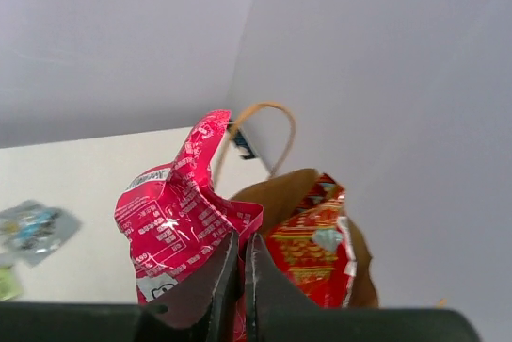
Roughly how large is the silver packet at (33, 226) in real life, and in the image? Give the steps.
True size: about 9.3 cm
Edges: (12, 207), (57, 248)
Size in the image = sqrt((57 - 12)^2 + (248 - 207)^2) = 61 px
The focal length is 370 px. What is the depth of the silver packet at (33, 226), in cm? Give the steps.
Depth = focal length * true size / size in the image = 370 * 9.3 / 61 = 56.4 cm
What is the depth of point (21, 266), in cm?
50.2
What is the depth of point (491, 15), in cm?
34.9
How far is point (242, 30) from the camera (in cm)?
70.5
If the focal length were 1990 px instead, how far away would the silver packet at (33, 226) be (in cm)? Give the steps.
Depth = focal length * true size / size in the image = 1990 * 9.3 / 61 = 303.4 cm
